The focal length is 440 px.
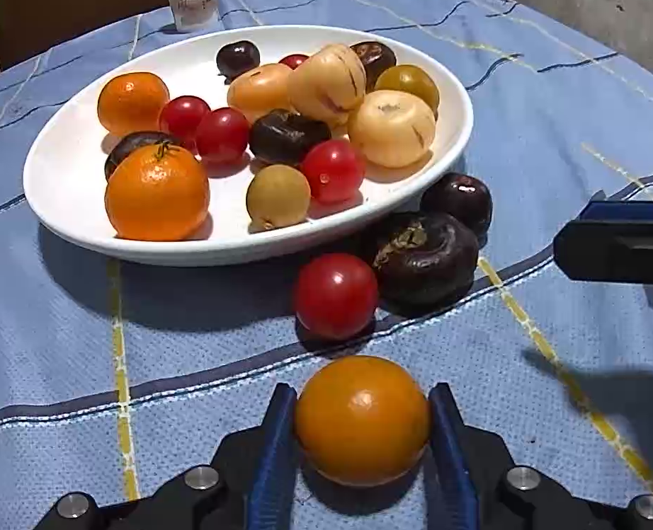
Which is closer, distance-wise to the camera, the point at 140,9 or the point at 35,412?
the point at 35,412

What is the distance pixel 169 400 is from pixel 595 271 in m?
0.148

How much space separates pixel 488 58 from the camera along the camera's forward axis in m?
0.327

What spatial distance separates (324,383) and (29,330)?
0.481 ft

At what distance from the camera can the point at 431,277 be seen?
0.514 feet

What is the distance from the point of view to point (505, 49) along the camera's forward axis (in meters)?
0.331

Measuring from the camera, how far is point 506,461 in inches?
3.20

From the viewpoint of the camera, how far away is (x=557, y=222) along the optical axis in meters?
0.198

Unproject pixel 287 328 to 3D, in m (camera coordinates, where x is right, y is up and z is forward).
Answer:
(-0.015, -0.024, 0.162)

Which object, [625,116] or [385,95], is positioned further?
[625,116]

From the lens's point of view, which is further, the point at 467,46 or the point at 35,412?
the point at 467,46

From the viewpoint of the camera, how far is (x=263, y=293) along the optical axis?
0.573ft

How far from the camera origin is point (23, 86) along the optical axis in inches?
16.39

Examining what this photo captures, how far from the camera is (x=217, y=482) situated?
7.6cm

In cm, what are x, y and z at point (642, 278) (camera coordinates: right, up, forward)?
(9.0, -0.3, 10.1)

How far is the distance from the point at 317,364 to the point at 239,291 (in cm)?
4.8

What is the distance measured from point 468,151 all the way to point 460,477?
8.24 inches
